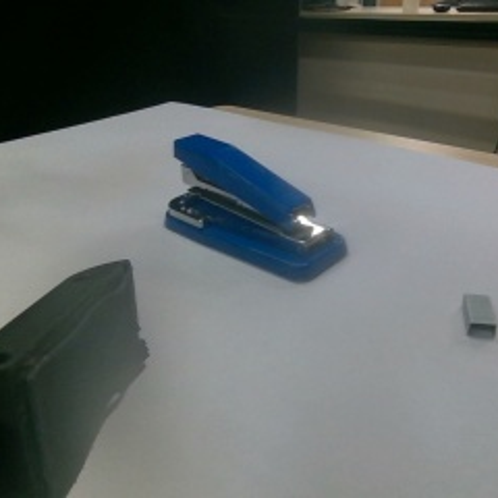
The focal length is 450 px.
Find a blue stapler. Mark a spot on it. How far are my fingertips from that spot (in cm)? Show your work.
Where the fingertips would meet: pixel (335, 274), depth ≈ 11.2 cm
Blue stapler: pixel (241, 212), depth ≈ 29.4 cm
Forward = object depth - fingertip depth = 29.4 - 11.2 = 18.2 cm
Right of the fingertips ≈ -4.7 cm
Down from the fingertips ≈ -3.0 cm
Straight-line distance = √(forward² + right² + down²) = √(18.2² + (-4.7)² + (-3.0)²) = 19.0 cm
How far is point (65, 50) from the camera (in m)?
0.849
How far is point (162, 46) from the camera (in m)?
1.012
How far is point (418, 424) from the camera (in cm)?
17.7
